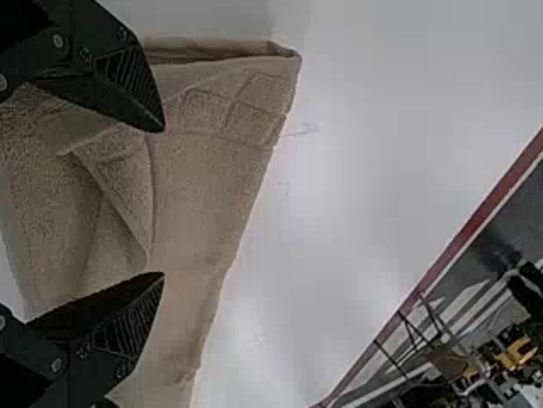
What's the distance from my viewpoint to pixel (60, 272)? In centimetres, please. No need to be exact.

29

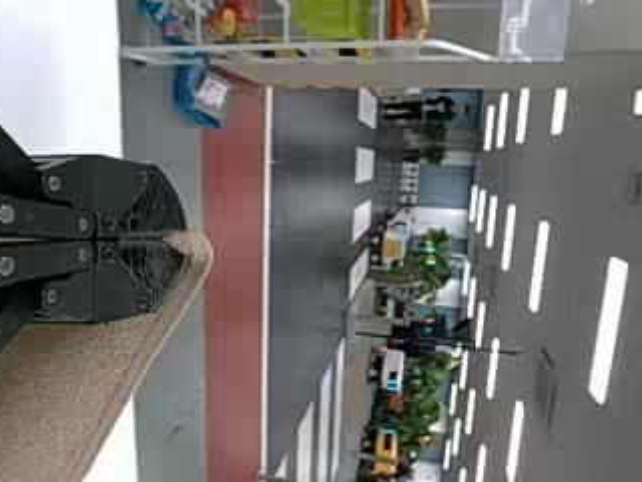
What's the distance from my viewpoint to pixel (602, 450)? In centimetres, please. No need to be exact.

360

